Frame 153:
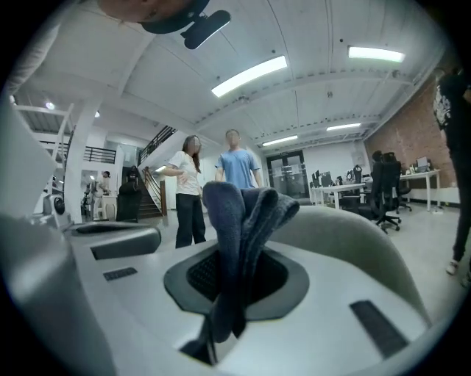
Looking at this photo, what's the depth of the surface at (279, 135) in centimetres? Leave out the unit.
372
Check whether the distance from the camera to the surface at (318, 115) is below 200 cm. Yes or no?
No
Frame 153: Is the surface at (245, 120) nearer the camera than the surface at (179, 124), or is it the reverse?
surface at (179, 124)
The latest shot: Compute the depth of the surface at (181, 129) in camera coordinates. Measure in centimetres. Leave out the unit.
255
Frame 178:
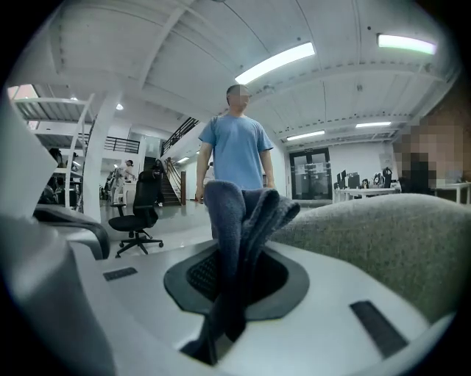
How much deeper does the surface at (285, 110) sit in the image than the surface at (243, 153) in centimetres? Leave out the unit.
177
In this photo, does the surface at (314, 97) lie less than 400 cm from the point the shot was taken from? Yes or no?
Yes
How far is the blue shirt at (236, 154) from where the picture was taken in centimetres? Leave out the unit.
73
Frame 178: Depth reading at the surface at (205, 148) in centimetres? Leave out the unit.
77
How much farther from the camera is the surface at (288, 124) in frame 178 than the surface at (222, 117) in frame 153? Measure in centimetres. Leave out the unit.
75
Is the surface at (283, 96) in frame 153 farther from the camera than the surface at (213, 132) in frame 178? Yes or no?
Yes
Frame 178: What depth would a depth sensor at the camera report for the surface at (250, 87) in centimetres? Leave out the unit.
184
